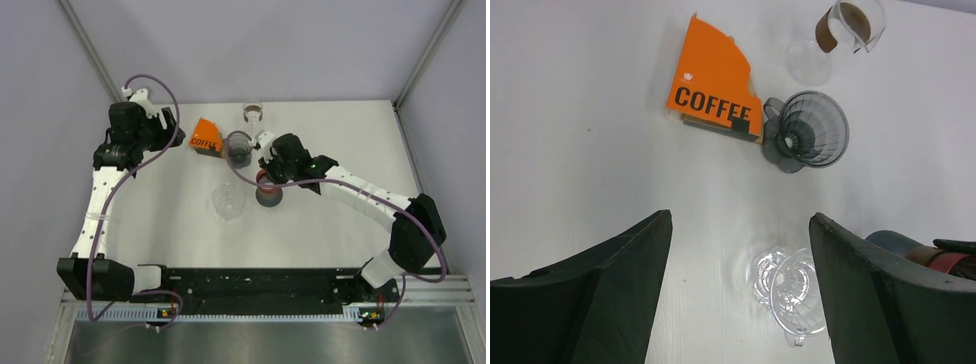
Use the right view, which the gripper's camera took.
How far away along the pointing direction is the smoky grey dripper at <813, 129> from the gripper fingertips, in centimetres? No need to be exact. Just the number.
27
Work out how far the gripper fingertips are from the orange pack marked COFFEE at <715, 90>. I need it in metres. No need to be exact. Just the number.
0.28
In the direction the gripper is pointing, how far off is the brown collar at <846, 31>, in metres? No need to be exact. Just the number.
0.32
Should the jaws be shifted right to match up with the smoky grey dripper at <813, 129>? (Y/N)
Y.
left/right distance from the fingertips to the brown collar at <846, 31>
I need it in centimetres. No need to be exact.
14 to the right
